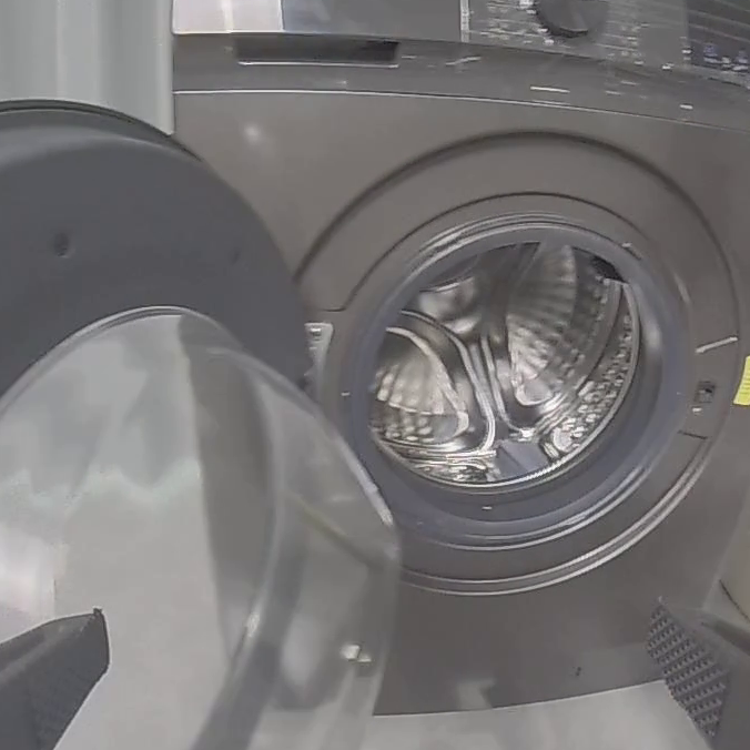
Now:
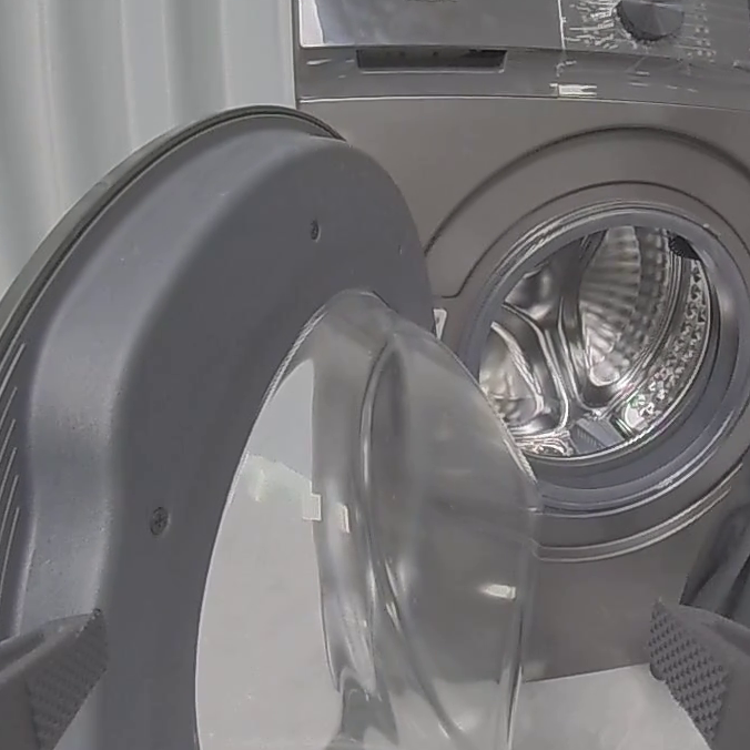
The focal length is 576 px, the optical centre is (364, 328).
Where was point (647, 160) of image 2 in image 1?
[562, 169]
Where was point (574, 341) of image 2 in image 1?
[500, 357]
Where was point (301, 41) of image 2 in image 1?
[175, 27]
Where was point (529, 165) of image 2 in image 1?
[426, 170]
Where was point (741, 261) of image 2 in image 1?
[667, 284]
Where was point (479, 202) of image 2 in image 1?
[369, 208]
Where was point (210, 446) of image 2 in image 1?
out of view
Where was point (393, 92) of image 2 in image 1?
[275, 85]
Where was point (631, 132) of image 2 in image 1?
[545, 138]
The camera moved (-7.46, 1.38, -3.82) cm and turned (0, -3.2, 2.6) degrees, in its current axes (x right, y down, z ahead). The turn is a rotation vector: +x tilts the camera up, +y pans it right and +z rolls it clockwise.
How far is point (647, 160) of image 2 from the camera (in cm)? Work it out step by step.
In image 1: (562, 169)
Lens distortion: too large to triangulate
Depth by eye ≈ 47.7 cm
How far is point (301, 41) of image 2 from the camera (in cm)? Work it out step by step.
In image 1: (175, 27)
Lens distortion: too large to triangulate
Depth by eye ≈ 42.1 cm
